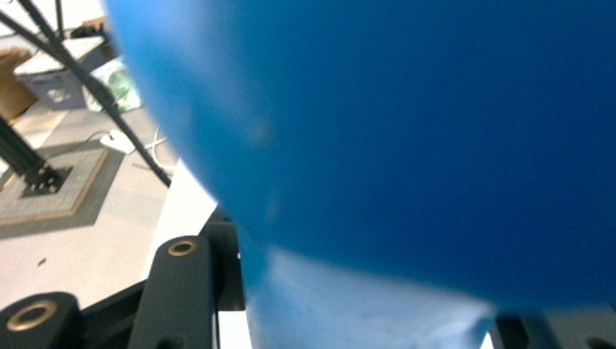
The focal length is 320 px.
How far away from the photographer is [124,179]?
4.858 ft

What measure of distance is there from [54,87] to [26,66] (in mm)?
232

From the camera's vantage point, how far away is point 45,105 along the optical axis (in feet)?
6.651

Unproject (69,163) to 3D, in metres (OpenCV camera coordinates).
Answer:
(-1.210, -0.052, 1.590)

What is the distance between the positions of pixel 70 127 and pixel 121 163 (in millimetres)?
594

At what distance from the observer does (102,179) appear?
1.493 m

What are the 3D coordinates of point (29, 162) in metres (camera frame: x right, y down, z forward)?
(-1.205, -0.051, 1.360)

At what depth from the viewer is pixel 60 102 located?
1.998 m

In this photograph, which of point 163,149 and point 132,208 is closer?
point 132,208

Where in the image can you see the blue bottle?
[407,131]

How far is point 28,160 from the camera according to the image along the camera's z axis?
1.354m

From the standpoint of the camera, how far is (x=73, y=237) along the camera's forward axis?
1.257 metres

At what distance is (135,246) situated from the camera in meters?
1.197

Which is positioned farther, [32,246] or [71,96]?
[71,96]

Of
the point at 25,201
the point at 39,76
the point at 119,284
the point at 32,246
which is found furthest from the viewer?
the point at 39,76

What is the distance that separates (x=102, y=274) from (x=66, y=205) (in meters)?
0.461

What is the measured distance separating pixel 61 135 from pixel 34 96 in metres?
0.603

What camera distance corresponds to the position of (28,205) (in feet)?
4.582
